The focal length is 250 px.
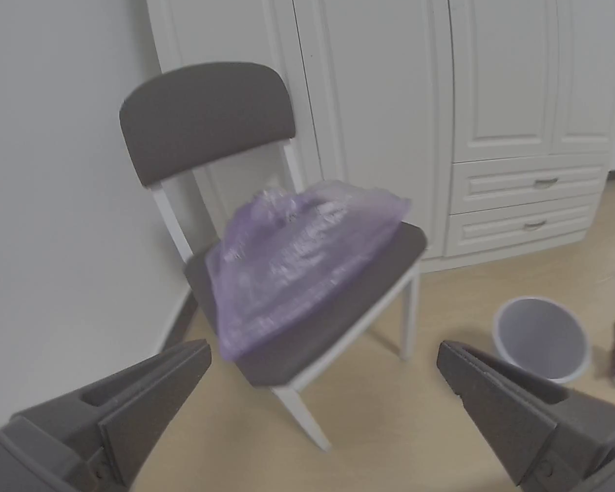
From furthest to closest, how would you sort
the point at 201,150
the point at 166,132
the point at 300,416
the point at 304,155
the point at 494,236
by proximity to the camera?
1. the point at 494,236
2. the point at 304,155
3. the point at 201,150
4. the point at 166,132
5. the point at 300,416

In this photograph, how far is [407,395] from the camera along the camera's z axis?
1.945ft

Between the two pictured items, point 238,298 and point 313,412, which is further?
point 313,412

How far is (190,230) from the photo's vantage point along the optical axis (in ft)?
3.218

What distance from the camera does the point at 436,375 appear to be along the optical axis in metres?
0.615

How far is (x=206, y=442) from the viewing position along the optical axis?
0.577 metres

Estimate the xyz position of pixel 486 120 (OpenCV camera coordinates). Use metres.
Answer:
(0.520, -0.358, 0.576)

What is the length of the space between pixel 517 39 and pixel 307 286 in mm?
854

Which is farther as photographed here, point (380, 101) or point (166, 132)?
point (380, 101)

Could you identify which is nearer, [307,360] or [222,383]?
[307,360]

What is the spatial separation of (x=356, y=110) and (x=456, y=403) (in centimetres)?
81.4

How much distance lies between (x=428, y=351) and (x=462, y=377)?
72.9 centimetres

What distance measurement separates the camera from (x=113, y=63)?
0.589 metres

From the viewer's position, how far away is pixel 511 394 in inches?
1.95

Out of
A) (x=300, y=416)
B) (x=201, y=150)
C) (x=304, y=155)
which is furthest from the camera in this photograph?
(x=304, y=155)

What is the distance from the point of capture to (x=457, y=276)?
881mm

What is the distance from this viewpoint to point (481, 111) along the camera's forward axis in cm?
56.4

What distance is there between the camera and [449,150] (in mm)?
644

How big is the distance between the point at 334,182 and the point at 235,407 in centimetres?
67.1

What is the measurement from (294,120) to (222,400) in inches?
31.95

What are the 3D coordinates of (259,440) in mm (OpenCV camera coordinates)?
(-130, 510, 572)

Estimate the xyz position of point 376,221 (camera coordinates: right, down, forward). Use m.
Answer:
(0.113, -0.039, 0.403)

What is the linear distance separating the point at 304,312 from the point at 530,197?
3.020 ft
